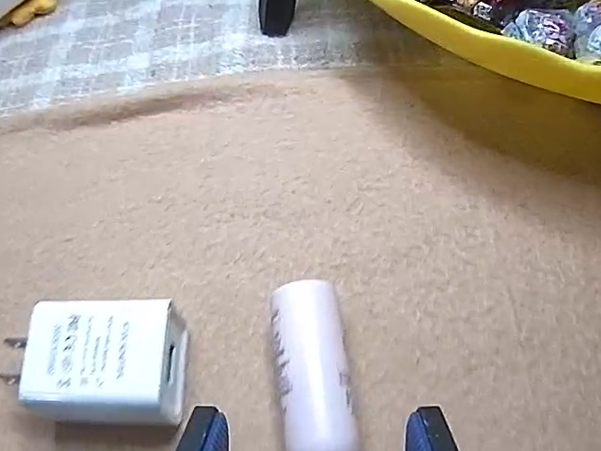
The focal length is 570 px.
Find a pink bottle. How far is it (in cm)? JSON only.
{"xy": [318, 400], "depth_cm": 15.0}
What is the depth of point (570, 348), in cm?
16.8
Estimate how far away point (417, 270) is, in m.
0.18
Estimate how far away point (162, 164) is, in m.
0.22
